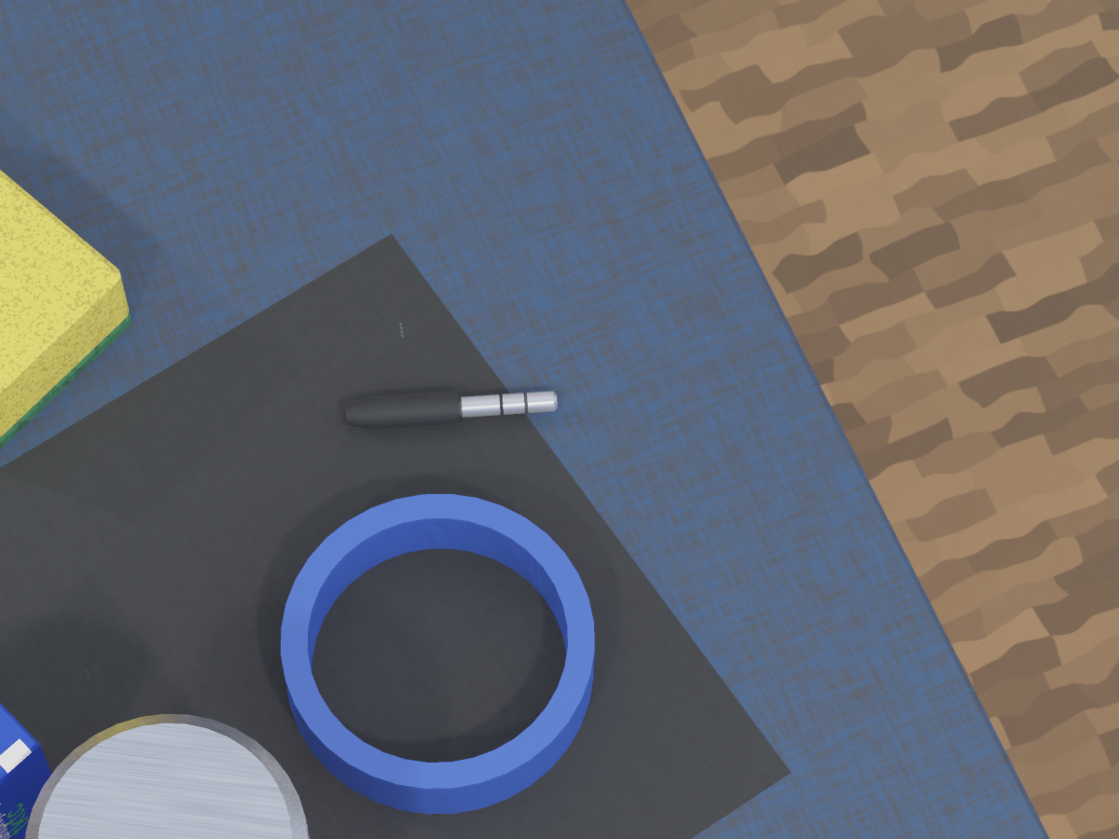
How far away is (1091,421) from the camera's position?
1881 mm

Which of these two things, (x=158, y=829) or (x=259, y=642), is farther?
(x=259, y=642)

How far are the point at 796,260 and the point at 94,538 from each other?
0.878 metres

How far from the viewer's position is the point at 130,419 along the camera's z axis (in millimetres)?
1106

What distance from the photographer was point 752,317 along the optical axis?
3.680 ft

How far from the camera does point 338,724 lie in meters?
1.041

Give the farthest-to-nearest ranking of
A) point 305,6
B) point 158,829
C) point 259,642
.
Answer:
point 305,6 > point 259,642 > point 158,829

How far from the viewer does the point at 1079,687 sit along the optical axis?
1.822 metres

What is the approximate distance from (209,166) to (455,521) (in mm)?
155

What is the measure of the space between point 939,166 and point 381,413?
894mm

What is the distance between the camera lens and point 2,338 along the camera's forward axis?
1078 millimetres

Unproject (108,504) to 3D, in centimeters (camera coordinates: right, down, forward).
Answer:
(-13.7, 2.6, 109.4)

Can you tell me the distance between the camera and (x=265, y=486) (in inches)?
43.20

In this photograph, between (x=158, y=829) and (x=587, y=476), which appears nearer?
(x=158, y=829)

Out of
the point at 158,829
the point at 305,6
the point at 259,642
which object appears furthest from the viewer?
the point at 305,6

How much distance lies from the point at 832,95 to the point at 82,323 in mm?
930

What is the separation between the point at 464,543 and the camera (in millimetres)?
1084

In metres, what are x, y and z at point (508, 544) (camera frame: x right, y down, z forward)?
(-0.015, 0.037, 1.071)

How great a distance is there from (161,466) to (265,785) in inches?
7.15

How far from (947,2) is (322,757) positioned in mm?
1024

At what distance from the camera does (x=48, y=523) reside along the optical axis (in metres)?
1.092

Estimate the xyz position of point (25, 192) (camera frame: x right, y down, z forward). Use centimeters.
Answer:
(-16.3, -6.9, 110.0)
